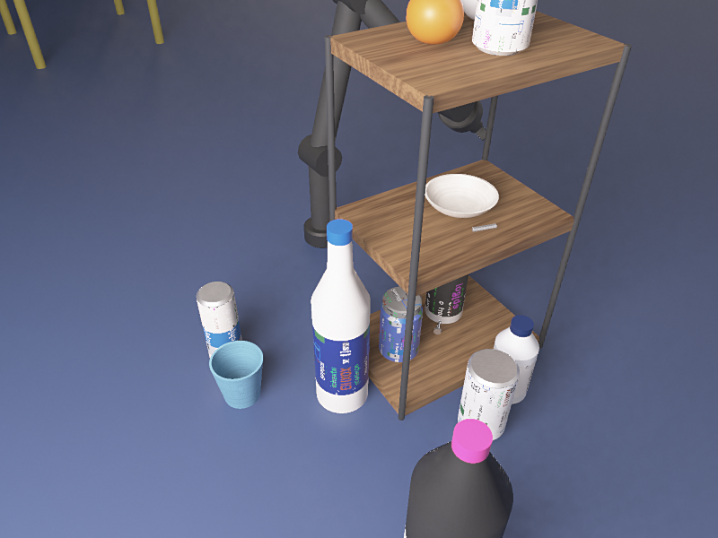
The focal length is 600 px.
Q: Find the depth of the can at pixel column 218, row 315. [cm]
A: around 85.0 centimetres
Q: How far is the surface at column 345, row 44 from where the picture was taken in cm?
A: around 65.0 centimetres
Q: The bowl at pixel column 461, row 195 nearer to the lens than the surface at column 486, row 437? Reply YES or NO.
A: NO
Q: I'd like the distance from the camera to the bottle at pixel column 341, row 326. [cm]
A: around 74.7 centimetres
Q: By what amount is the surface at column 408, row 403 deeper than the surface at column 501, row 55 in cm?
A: around 22.4 centimetres
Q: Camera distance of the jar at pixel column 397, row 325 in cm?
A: around 85.4 centimetres
